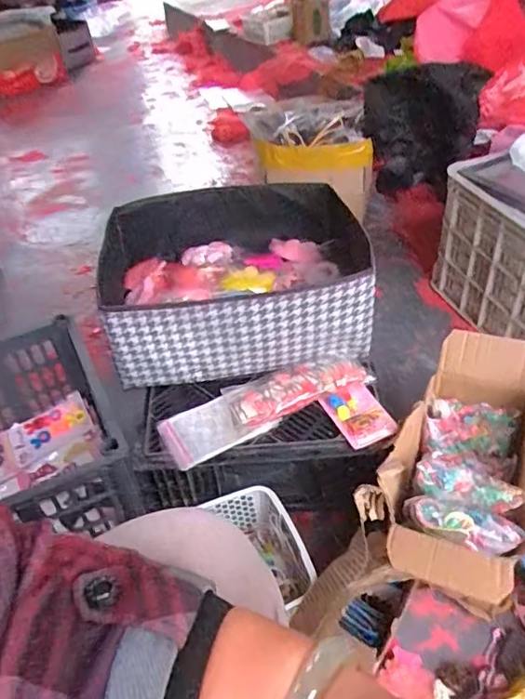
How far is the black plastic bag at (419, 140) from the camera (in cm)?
143.1
